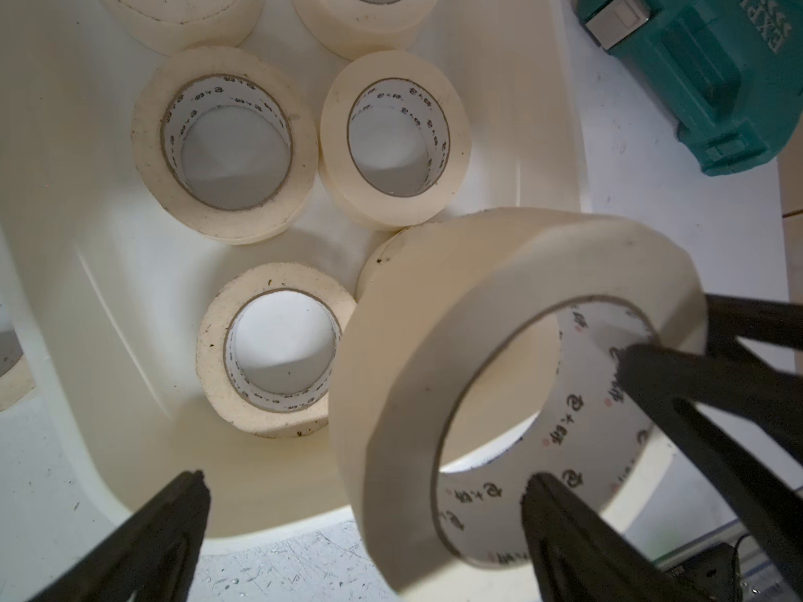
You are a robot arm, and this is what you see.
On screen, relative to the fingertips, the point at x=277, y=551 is lower.
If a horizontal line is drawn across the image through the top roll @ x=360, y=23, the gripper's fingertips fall below it.
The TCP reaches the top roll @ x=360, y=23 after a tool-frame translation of 0in to the left, 6in up and 9in forward.
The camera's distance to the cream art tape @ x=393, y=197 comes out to 10in.
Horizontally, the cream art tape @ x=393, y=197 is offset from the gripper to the right.
